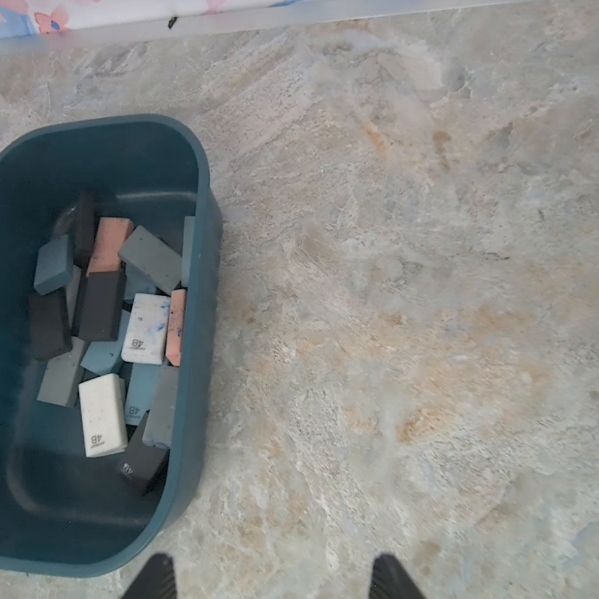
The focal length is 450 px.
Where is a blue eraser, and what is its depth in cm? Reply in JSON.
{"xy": [55, 253], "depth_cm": 31.7}
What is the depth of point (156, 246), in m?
0.301
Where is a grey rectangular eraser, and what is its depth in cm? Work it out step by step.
Location: (156, 427)
Edge pixels: (154, 446), (164, 366)
Size in the image = √((164 - 154)² + (446 - 366)²) = 81 px
Physical size ≈ 4.5 cm
Depth = focal length × physical size / size in the image = 450 × 4.5 / 81 = 25.0 cm
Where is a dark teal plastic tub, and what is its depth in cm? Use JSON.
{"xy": [11, 503], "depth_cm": 28.5}
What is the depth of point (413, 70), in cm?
32.0
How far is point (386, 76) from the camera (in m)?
0.324
